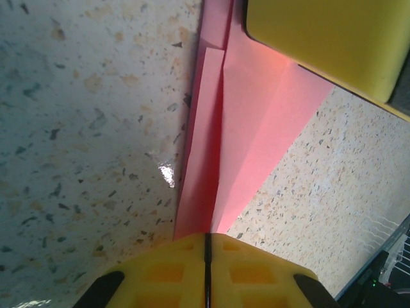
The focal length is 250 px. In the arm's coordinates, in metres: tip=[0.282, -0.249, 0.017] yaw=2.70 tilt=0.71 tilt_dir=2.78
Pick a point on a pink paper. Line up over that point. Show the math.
Pink paper: pixel (255, 128)
Going straight down, the gripper lands at: (196, 235)
Gap right in the image ≈ 0.030 m
Gap up in the image ≈ 0.037 m
Image right, in the arm's axes = (cos(yaw), sin(yaw)) = (cos(2.70), sin(2.70)) = (-0.904, 0.427)
Image up, in the arm's axes = (-sin(yaw), cos(yaw)) = (-0.427, -0.904)
Move = gap right × image right + gap up × image up = 0.030 × (-0.904, 0.427) + 0.037 × (-0.427, -0.904) = (-0.043, -0.021) m
Goal = tip + move = (0.282, -0.249) + (-0.043, -0.021) = (0.239, -0.270) m
Length of the move = √((-0.043)² + (-0.021)²) = 0.048 m
Lined up before moving (within 0.02 m)? 0.048 ≥ 0.02, so no
